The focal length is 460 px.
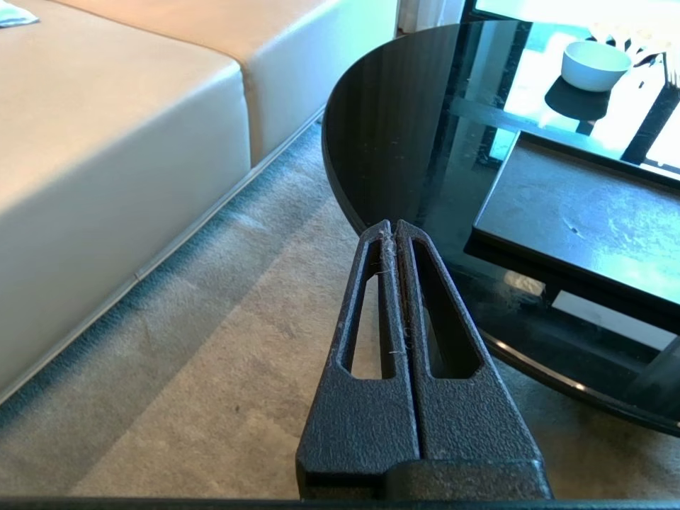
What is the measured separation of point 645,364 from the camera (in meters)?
0.42

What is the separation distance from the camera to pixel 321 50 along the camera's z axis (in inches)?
45.39

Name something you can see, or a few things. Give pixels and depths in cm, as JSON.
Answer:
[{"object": "sofa", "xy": [64, 156], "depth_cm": 64.1}, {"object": "carpet", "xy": [205, 369], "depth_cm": 88.6}]

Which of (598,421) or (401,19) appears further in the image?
(401,19)

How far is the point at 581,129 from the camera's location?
0.71 meters

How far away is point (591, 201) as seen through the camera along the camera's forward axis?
1.873 ft

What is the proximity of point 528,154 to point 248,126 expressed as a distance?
0.61 m

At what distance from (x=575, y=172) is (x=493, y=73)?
1.011 feet

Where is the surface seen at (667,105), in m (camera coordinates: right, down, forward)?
(0.559, -0.255, 0.777)

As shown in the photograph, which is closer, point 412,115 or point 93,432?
point 412,115

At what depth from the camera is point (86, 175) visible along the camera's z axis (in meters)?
0.67

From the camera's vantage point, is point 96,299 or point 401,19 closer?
point 96,299

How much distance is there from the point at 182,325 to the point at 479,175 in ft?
2.17

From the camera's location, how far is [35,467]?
2.473ft

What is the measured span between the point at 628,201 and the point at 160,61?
0.79m

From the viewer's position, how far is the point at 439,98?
2.462 ft

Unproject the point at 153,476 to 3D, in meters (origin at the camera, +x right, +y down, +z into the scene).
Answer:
(-0.300, 0.356, 0.744)

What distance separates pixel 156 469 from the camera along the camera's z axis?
29.57 inches
